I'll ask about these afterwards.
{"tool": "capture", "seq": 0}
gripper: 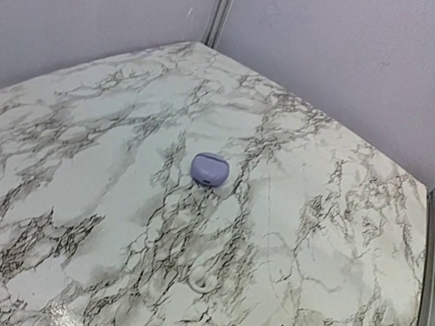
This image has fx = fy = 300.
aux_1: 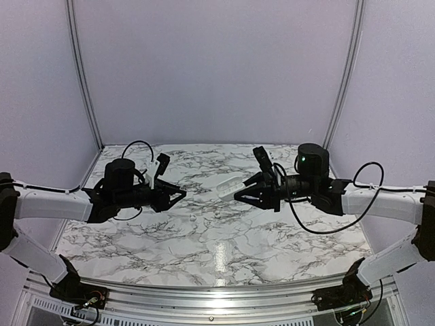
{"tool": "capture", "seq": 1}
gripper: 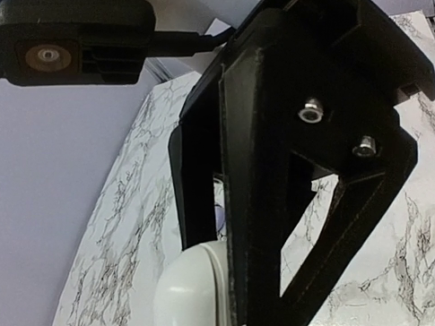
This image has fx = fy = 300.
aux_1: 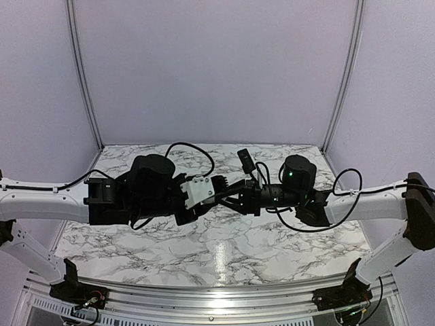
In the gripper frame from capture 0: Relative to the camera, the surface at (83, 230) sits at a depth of 28 centimeters.
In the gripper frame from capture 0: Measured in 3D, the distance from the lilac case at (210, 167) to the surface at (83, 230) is 17 centimeters.
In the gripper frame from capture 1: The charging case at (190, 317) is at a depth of 7 centimeters.
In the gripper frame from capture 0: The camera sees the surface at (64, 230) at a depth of 27 centimeters.
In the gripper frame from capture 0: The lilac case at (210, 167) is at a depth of 38 centimeters.
